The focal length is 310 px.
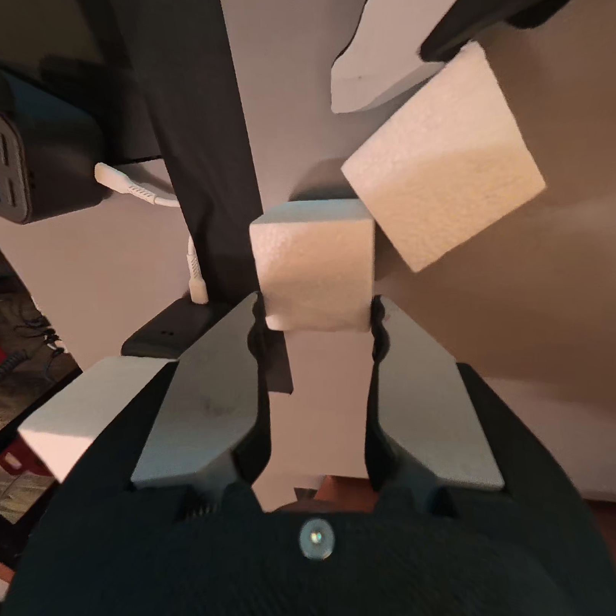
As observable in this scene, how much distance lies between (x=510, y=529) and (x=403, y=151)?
0.104 m

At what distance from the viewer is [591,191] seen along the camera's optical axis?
0.136 m

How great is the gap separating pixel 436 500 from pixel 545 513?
0.019m

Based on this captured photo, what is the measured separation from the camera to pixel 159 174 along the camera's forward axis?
0.175m

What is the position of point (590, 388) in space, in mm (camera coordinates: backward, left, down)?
(-182, -179, 51)

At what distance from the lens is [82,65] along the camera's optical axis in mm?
157

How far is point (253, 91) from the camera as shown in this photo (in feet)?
0.482

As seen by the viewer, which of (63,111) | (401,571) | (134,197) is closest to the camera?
(401,571)

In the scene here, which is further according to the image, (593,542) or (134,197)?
(134,197)

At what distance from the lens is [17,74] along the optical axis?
166 mm

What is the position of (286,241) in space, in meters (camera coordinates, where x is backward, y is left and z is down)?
(-0.122, 0.007, -0.025)

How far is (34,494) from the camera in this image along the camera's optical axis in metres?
2.513

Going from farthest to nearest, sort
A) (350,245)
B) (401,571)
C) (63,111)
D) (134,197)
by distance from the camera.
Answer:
(134,197), (63,111), (350,245), (401,571)

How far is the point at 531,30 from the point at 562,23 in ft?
0.033

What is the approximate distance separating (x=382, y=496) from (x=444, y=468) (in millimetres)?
15

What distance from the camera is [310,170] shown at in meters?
0.158

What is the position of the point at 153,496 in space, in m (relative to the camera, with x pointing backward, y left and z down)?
(-0.059, 0.030, 0.037)

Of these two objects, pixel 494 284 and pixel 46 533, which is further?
pixel 494 284

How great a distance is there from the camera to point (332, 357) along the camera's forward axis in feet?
0.696

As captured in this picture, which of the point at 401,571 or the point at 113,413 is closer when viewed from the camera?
the point at 401,571

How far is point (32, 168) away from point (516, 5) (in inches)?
6.90

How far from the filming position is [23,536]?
3.891ft

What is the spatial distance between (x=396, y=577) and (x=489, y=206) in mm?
108
